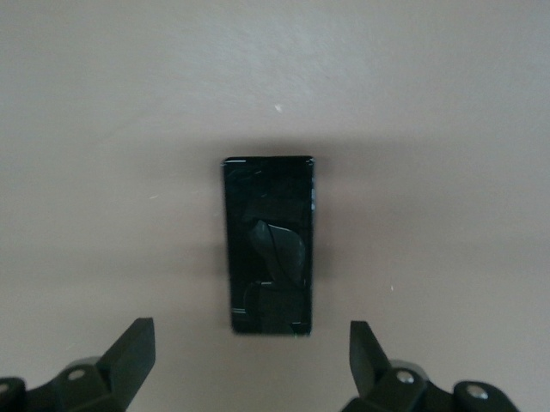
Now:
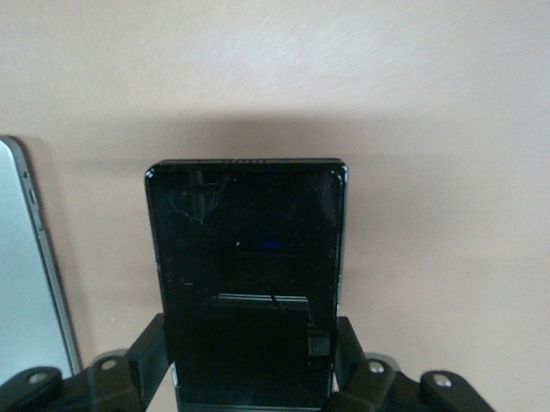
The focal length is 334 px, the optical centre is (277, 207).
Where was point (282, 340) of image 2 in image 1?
out of view
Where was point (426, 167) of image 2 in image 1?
[37, 176]
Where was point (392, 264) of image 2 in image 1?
[37, 242]
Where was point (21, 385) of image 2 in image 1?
on the gripper
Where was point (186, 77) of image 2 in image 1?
out of view
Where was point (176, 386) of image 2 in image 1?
out of view
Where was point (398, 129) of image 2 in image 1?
[11, 152]
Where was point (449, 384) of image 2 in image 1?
on the gripper
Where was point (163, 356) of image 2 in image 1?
on the gripper
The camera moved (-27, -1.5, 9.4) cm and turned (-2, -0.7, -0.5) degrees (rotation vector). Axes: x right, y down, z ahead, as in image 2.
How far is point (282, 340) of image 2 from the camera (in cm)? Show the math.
Same point in image 1: out of view, so can't triangulate
Depth ≈ 13.1 cm
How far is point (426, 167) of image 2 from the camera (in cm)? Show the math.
Same point in image 1: (37, 176)
Lens distortion: small
With the camera's turn undone = (37, 176) rotated by (2, 0.7, 0.5) degrees = (43, 162)
Shift in x = 43 − 426 = -383 px
Pixels from centre = 43 − 277 = -234 px
Depth = (focal length × move right − pixels from centre × move ahead) / shift = (334 × (-27) − (-234) × 9.4) / (-383) = (-9018 − (-2199.6)) / (-383) = -6818.4 / (-383) = 17.8 cm
